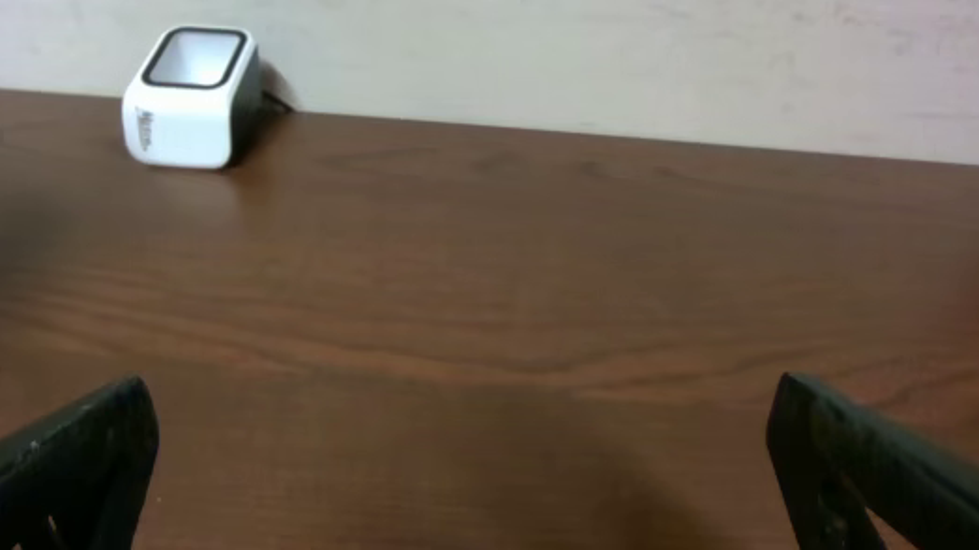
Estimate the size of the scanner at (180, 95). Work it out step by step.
Actual size ≈ 11.9 cm
Opposite edges: (126, 92), (264, 101)
Size in pixels = √((264 − 126)² + (101 − 92)²) = 138 px
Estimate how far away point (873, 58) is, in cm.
55.0
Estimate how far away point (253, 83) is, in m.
0.543
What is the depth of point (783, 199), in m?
0.511
